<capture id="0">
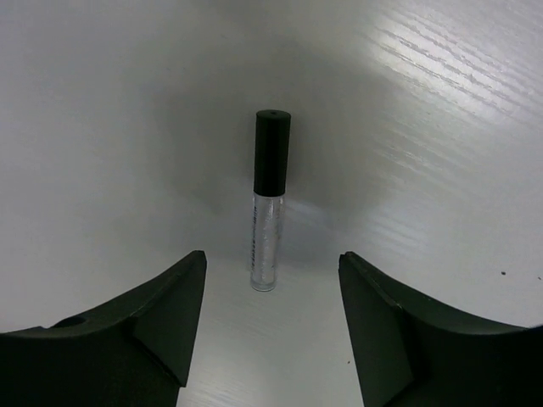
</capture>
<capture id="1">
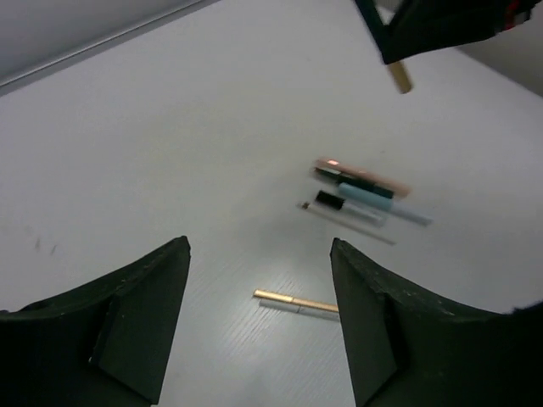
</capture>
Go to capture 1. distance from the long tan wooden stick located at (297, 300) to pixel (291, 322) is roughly 0.9 inches
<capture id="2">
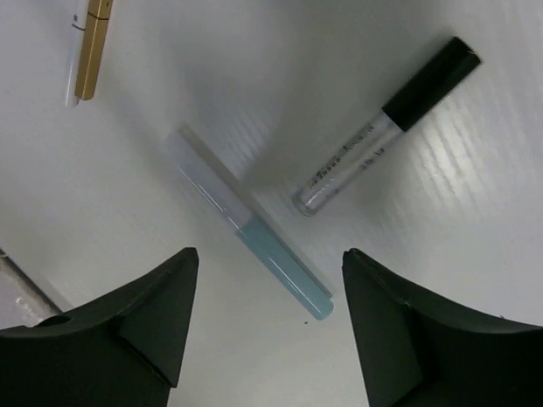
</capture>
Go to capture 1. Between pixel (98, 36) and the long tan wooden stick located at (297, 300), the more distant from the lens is pixel (98, 36).
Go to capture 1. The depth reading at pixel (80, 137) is 16.3 inches.
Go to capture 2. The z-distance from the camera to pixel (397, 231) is 6.5 inches.
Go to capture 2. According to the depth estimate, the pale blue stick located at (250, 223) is 7.2 inches from the camera.
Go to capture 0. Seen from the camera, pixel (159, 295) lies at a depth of 3.6 inches.
